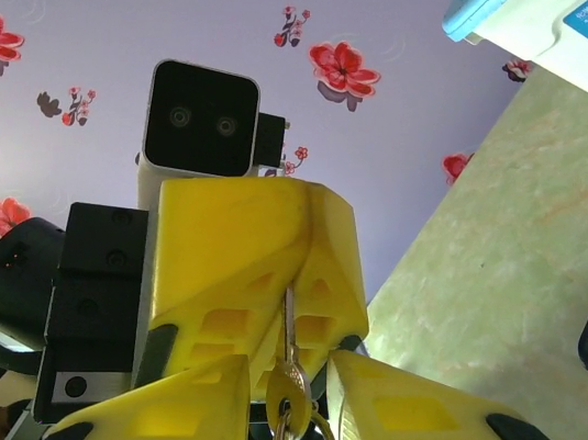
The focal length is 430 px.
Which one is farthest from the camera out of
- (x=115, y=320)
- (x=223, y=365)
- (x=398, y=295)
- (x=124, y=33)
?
(x=124, y=33)

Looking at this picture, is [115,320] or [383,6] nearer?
[115,320]

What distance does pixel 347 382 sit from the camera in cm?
7.6

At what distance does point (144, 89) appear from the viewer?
2.155 ft

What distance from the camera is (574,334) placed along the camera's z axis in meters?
0.314

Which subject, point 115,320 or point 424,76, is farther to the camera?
point 424,76

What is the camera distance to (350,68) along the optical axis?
0.662 metres

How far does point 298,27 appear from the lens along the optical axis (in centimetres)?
64.7

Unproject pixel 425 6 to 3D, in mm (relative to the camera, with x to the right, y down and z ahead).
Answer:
(203, -330, 649)

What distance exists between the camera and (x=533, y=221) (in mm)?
422

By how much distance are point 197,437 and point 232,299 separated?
0.027m

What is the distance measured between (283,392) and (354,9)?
66.8 cm

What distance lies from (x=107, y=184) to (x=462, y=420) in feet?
2.316

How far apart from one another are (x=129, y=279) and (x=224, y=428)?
85 millimetres

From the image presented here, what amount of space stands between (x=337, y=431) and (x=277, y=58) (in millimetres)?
643

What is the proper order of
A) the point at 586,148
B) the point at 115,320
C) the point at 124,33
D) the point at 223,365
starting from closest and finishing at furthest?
the point at 223,365
the point at 115,320
the point at 586,148
the point at 124,33

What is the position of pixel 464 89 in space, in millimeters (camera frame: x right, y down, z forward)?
(269, -207, 675)

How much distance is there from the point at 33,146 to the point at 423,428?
2.494ft

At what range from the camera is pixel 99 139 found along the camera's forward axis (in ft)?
2.196

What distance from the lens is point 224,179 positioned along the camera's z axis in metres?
0.089

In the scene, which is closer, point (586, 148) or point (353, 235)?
point (353, 235)

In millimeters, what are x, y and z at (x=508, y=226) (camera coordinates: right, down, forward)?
(224, 7, 453)

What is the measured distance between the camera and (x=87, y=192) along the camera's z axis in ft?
2.248
